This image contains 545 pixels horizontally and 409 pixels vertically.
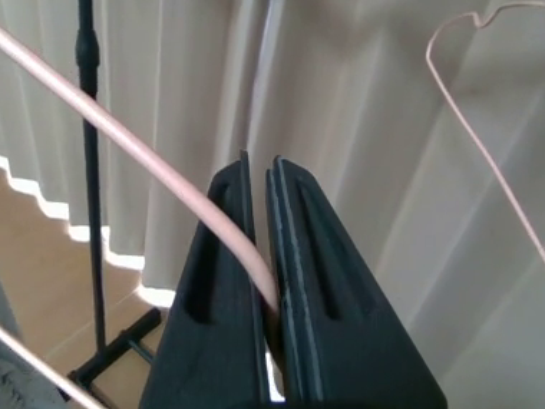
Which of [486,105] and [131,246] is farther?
[131,246]

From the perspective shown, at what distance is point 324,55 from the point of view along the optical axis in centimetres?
68.7

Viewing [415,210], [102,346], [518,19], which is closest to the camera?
[518,19]

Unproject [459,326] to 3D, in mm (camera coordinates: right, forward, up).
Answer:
(297, 783, -196)

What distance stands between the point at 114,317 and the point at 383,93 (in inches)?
38.48

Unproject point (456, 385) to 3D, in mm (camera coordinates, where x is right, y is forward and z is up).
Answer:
(319, 852, -316)

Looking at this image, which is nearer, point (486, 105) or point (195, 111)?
point (486, 105)

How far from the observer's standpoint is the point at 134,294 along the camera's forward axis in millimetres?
1345

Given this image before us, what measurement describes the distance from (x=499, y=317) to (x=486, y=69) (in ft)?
1.23

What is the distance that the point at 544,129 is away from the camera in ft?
1.89

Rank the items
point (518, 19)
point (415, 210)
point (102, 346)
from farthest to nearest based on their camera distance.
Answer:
1. point (102, 346)
2. point (415, 210)
3. point (518, 19)

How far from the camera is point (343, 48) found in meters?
0.67

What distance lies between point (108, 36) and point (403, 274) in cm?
68.5

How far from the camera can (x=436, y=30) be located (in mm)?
590

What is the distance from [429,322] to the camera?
0.79 meters

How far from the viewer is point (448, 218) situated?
69.9 centimetres

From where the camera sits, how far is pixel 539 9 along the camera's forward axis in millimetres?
521

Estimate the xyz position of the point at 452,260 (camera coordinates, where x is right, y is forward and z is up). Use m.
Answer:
(0.260, 0.709, -0.082)

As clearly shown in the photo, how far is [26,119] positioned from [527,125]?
1.22 metres

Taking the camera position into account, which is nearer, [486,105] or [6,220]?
[486,105]

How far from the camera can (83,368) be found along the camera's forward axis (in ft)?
3.70

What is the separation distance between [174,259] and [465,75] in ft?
2.71

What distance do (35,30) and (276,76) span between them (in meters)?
0.66
